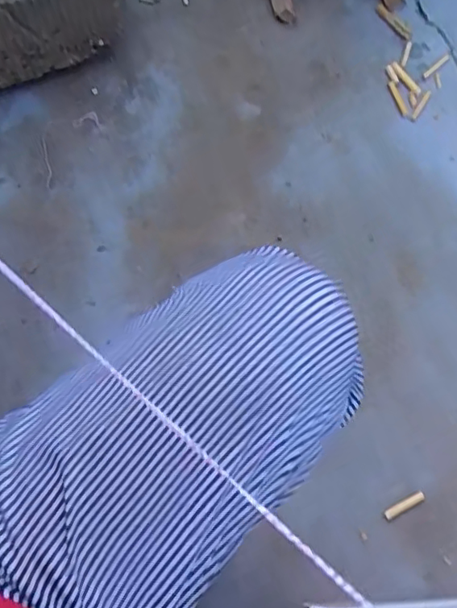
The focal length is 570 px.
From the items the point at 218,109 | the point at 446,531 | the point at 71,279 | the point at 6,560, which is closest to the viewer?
the point at 6,560

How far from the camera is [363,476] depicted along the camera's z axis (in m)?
0.710

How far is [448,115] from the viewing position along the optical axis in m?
0.937

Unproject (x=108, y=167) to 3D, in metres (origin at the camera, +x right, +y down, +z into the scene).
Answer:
(-0.186, -0.212, 0.875)

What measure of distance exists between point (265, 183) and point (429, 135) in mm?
289

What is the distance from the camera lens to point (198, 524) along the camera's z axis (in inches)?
15.70

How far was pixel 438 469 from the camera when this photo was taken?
722 mm

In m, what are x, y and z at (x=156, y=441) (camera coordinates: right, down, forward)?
(-0.049, 0.093, 0.394)

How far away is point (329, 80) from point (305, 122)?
10.6 centimetres

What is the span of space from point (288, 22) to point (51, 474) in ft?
2.934

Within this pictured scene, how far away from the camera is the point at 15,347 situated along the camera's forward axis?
0.780m

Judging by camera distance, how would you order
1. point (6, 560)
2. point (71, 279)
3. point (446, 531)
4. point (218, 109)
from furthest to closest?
point (218, 109)
point (71, 279)
point (446, 531)
point (6, 560)

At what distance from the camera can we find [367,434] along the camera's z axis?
72.5 cm

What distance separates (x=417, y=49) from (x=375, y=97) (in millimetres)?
149

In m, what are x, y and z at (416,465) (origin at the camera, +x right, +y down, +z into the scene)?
(0.233, 0.200, 0.721)

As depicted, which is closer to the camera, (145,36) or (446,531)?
(446,531)

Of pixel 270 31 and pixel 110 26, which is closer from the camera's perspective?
pixel 110 26

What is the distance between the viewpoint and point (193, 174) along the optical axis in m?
0.877

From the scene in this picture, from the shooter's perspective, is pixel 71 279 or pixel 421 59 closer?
pixel 71 279

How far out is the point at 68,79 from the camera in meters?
0.926

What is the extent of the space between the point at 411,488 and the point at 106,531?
45.2 cm

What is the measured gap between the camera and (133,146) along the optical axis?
0.892 meters

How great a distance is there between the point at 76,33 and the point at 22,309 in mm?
435
